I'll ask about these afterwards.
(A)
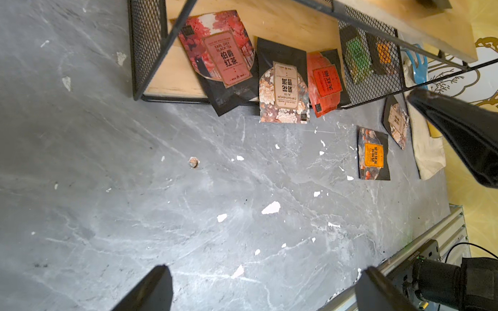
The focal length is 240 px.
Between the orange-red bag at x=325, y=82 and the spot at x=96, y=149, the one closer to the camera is the spot at x=96, y=149.
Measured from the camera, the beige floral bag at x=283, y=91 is 27.9 centimeters away.
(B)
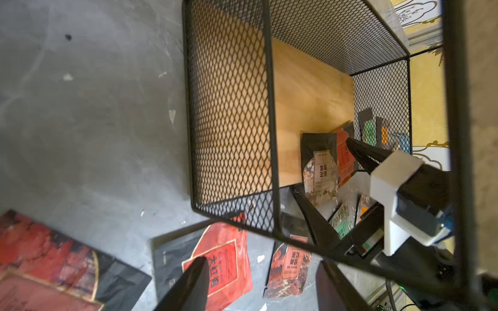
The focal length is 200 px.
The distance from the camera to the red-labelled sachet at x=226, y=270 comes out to 18.8 centimeters.
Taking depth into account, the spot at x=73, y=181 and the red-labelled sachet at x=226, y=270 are 13.6 centimeters apart.
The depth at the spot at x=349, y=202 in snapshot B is 36.1 centimeters.
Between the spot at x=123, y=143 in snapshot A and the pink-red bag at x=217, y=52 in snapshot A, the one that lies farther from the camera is the pink-red bag at x=217, y=52 in snapshot A.
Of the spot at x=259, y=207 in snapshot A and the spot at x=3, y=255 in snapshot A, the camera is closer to the spot at x=3, y=255 in snapshot A.
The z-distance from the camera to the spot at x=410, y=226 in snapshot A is 46.2 centimeters.
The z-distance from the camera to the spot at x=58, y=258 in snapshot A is 17.7 centimeters.
